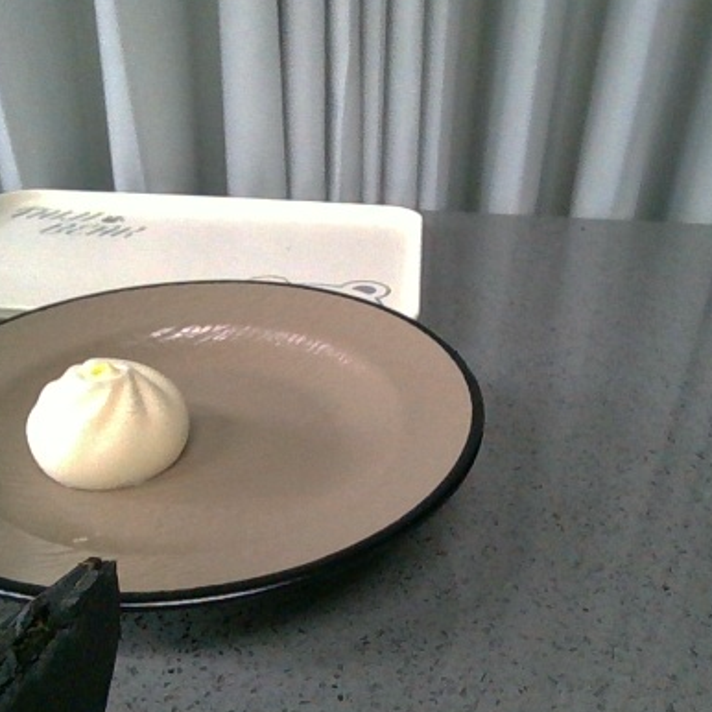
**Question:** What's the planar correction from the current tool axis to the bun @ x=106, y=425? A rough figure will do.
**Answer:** 9cm left / 6cm down

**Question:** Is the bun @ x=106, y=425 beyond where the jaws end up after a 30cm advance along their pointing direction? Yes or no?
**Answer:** no

